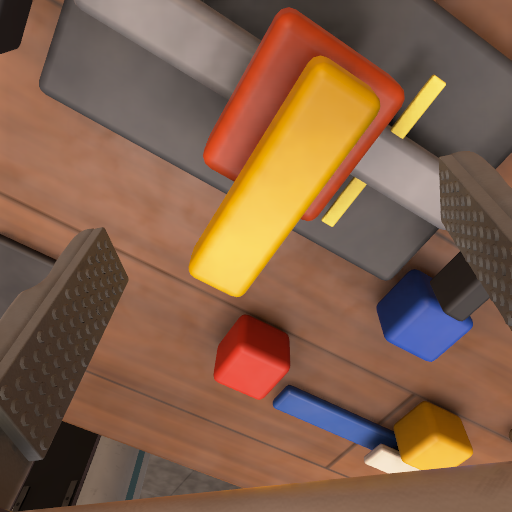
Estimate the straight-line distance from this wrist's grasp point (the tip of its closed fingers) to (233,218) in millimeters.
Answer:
33

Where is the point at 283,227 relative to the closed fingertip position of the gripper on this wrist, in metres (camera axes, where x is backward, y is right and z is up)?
(-0.031, 0.006, 0.001)

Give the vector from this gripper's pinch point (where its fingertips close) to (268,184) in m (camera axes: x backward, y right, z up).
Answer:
(-0.022, 0.000, 0.016)

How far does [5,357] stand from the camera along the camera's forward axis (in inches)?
3.92

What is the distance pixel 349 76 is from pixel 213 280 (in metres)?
0.095

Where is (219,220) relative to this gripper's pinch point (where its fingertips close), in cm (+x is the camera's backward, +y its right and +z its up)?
(-3.3, -1.9, 0.4)

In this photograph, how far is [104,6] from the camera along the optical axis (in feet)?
0.647

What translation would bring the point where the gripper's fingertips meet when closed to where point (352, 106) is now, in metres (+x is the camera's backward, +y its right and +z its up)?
(-0.006, 0.028, 0.039)

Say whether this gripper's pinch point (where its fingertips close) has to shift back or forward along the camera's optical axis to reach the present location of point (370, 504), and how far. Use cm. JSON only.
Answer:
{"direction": "back", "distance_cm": 10.3}

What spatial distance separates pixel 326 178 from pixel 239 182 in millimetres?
33

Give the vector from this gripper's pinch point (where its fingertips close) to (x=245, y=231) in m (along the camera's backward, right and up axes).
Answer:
(-0.033, -0.008, -0.001)

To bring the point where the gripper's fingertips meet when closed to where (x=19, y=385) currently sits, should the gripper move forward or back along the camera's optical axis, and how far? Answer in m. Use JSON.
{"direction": "back", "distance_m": 0.049}

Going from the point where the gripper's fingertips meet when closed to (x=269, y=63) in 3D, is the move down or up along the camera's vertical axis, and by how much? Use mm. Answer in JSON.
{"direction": "up", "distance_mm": 63}

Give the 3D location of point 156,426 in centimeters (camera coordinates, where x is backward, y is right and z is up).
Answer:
(-43.1, -9.4, -16.1)

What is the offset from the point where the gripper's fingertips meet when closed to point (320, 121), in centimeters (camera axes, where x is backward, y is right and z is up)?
(-0.9, 1.8, 3.5)

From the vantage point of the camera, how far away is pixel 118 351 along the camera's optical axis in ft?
1.246

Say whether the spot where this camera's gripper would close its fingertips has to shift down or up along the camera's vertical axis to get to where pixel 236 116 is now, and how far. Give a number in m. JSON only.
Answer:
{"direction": "up", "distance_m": 0.046}

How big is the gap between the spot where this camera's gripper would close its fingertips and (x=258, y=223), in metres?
0.031

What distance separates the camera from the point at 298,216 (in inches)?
6.90

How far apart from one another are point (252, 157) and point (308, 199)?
2.7 centimetres
